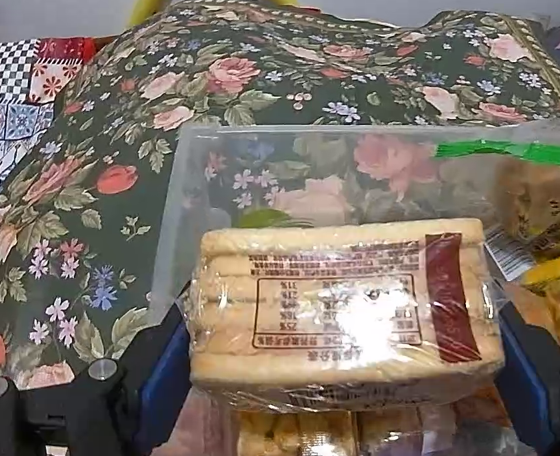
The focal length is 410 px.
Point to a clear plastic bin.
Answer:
(185, 201)

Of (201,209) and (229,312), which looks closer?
(229,312)

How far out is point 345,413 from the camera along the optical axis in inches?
5.49

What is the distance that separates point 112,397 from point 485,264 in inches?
3.47

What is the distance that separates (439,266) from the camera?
8.9 centimetres

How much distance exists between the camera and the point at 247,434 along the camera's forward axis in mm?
137

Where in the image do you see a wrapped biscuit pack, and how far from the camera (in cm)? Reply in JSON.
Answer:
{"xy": [344, 301], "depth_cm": 8.9}

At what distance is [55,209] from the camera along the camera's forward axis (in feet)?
0.80

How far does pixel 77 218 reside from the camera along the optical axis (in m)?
0.24

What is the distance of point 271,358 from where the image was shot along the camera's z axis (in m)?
0.09

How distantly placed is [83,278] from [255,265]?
0.529 feet

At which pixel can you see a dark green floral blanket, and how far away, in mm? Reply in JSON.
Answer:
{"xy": [277, 80], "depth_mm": 315}

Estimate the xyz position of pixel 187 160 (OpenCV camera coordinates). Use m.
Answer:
(-0.039, -0.027, 0.167)

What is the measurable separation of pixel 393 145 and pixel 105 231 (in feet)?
0.57

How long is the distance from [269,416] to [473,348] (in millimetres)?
87

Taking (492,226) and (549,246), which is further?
(492,226)

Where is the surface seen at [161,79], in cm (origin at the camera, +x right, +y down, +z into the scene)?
(-11.5, -13.4, 35.5)

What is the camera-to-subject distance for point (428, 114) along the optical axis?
1.071ft

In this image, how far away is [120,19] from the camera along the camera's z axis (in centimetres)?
118.4

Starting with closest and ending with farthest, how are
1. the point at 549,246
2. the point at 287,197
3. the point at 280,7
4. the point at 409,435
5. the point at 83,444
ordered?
the point at 83,444
the point at 409,435
the point at 549,246
the point at 287,197
the point at 280,7
